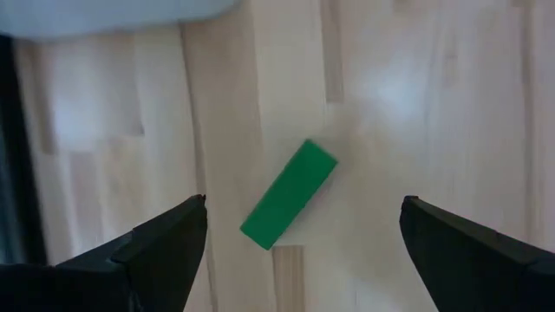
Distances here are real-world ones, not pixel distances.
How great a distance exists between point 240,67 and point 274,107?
35 millimetres

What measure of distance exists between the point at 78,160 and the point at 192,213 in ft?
0.584

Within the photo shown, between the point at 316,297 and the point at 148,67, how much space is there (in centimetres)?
20.2

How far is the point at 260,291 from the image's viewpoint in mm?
204

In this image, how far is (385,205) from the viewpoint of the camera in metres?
0.185

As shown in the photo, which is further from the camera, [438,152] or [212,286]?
[212,286]

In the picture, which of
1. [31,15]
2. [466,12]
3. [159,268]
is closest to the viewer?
[159,268]

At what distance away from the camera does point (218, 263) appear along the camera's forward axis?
0.675ft

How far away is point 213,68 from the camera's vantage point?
0.625ft

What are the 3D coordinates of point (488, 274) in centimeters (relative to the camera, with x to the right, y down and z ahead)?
(4.9, 2.7, 6.6)

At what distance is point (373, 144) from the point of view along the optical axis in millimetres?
182

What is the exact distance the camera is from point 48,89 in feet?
0.687

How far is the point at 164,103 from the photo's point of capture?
0.650 feet

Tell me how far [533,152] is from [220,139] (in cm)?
19.8

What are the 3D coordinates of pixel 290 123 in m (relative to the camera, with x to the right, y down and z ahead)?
(0.007, -0.023, 0.188)

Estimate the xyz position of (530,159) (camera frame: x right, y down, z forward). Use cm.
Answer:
(15.3, 0.1, 17.0)

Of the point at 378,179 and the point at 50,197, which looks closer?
the point at 378,179

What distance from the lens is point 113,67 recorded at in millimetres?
200

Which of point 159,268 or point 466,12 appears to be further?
point 466,12

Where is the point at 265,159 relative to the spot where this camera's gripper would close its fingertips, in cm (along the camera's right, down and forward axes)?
(-2.0, -1.8, 8.3)

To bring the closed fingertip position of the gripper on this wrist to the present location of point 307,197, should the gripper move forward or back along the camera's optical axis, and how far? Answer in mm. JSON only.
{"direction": "forward", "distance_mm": 68}

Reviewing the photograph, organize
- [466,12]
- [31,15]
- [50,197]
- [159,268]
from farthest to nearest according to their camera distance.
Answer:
[50,197] → [31,15] → [466,12] → [159,268]

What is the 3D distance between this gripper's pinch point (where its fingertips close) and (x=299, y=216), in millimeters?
86

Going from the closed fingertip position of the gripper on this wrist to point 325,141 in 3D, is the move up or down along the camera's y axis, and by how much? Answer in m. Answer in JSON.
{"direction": "up", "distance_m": 0.030}

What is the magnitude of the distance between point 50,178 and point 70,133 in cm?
4.2

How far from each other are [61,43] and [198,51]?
0.106 m

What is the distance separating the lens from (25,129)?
0.214 metres
